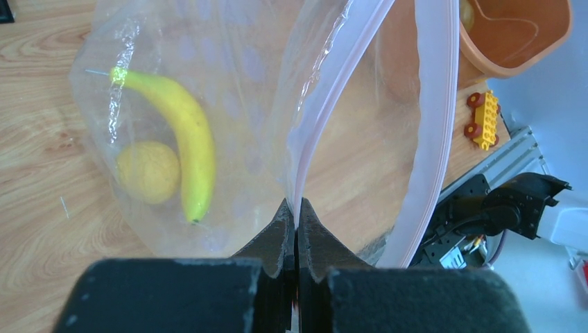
Depth-wise, the spot at pixel <243, 83> exceeds the yellow ball seen at <148, 171> by 7.5 cm.
From the yellow ball seen at <148, 171> to the yellow banana seen at <184, 132> it is 6.0 cm.
The distance of the spot at pixel <243, 83> from the spot at pixel <16, 147> is about 25.0 cm.
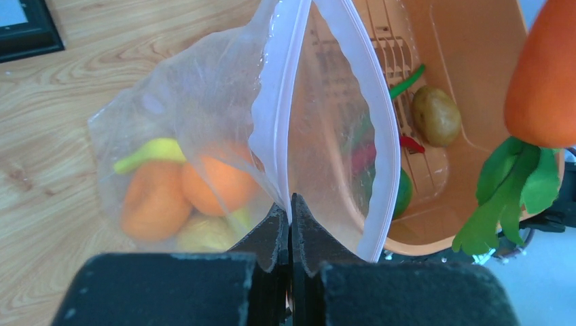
Depth-wise, the spot at pixel <519, 153> exceeds the zipper seen at <272, 115> by 4.9 cm.
From the zipper seen at <272, 115> to the spot at pixel <437, 150> it is 39.5 cm.
The distance of the spot at pixel <416, 41> from the spot at pixel <519, 153> is about 35.0 cm.
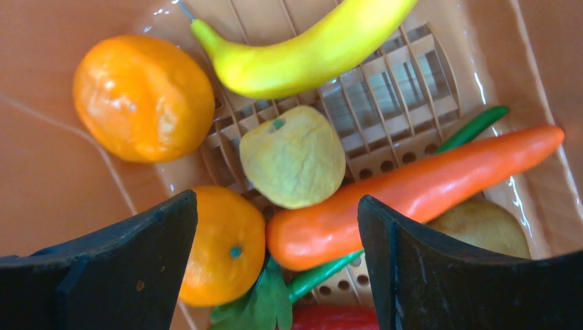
From the spot at pixel <228, 68> to the spot at pixel <481, 130> it is 15.9 cm.
The distance of the carrot seen at <412, 192> from the banana seen at <309, 48> is about 9.9 cm.
